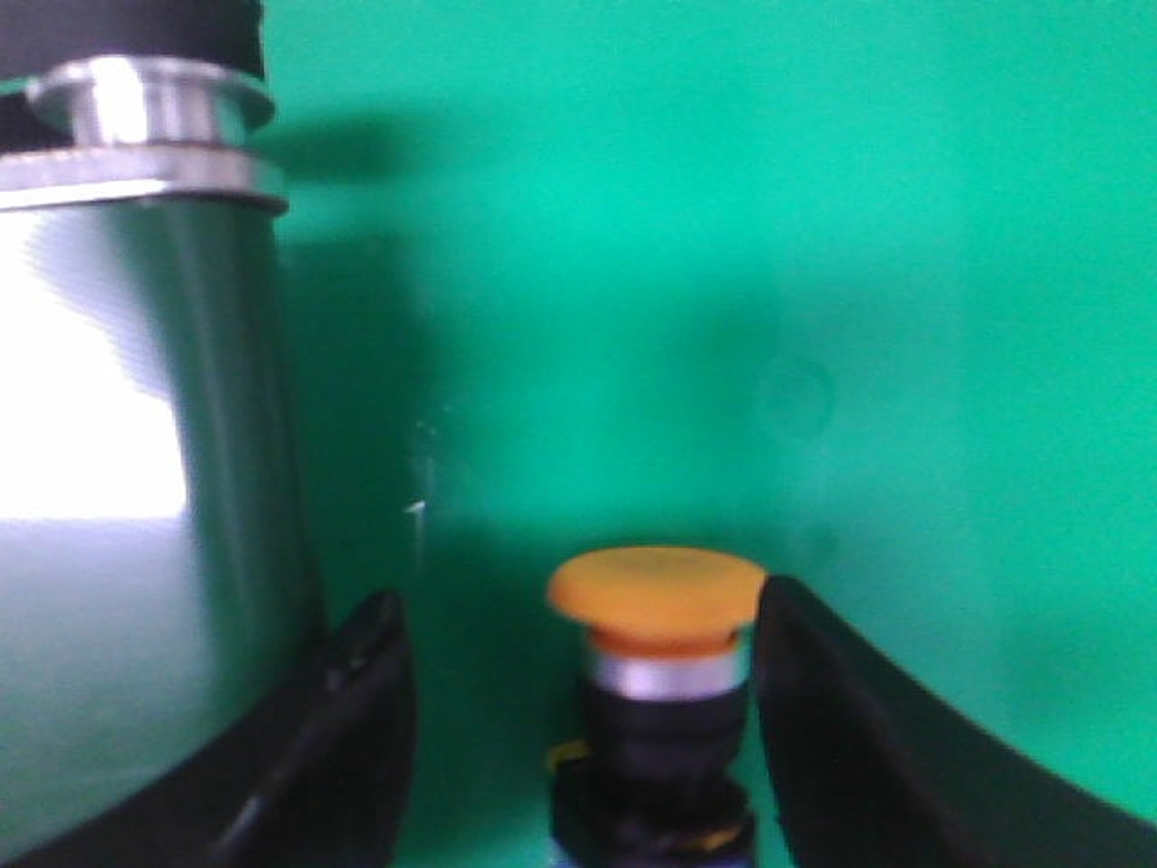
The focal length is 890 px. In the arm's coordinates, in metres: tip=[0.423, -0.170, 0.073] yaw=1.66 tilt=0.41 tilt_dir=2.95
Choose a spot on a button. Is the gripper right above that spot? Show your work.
Button: pixel (653, 624)
Spot straight below the gripper: (582, 633)
Offset right in the picture ≈ 0.009 m
Offset up in the picture ≈ 0.002 m
Picture right, in the arm's axes = (cos(yaw), sin(yaw)) = (cos(1.66), sin(1.66)) = (-0.089, 0.996)
Picture up, in the arm's axes = (-sin(yaw), cos(yaw)) = (-0.996, -0.089)
Move = offset right × picture right + offset up × picture up = 0.009 × (-0.089, 0.996) + 0.002 × (-0.996, -0.089) = (-0.003, 0.009) m
Goal = tip + move = (0.423, -0.170) + (-0.003, 0.009) = (0.420, -0.161) m
Length of the move = √((-0.003)² + 0.009²) = 0.009 m
Lined up (within 0.02 m)? 0.009 < 0.02, so yes
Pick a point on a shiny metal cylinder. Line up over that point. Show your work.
Shiny metal cylinder: pixel (125, 454)
Spot straight below the gripper: (582, 633)
Offset right in the picture ≈ -0.056 m
Offset up in the picture ≈ 0.028 m
Picture right, in the arm's axes = (cos(yaw), sin(yaw)) = (cos(1.66), sin(1.66)) = (-0.089, 0.996)
Picture up, in the arm's axes = (-sin(yaw), cos(yaw)) = (-0.996, -0.089)
Move = offset right × picture right + offset up × picture up = -0.056 × (-0.089, 0.996) + 0.028 × (-0.996, -0.089) = (-0.023, -0.058) m
Goal = tip + move = (0.423, -0.170) + (-0.023, -0.058) = (0.400, -0.228) m
Length of the move = √((-0.023)² + (-0.058)²) = 0.062 m
Lined up before the move (within 0.02 m)? 0.062 ≥ 0.02, so no
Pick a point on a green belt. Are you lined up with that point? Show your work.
Green belt: pixel (725, 273)
Spot straight below the gripper: (582, 633)
Offset right in the picture ≈ 0.030 m
Offset up in the picture ≈ 0.058 m
Picture right, in the arm's axes = (cos(yaw), sin(yaw)) = (cos(1.66), sin(1.66)) = (-0.089, 0.996)
Picture up, in the arm's axes = (-sin(yaw), cos(yaw)) = (-0.996, -0.089)
Move = offset right × picture right + offset up × picture up = 0.030 × (-0.089, 0.996) + 0.058 × (-0.996, -0.089) = (-0.060, 0.025) m
Goal = tip + move = (0.423, -0.170) + (-0.060, 0.025) = (0.363, -0.145) m
Length of the move = √((-0.060)² + 0.025²) = 0.065 m
Lined up (within 0.02 m)? 0.065 ≥ 0.02, so no
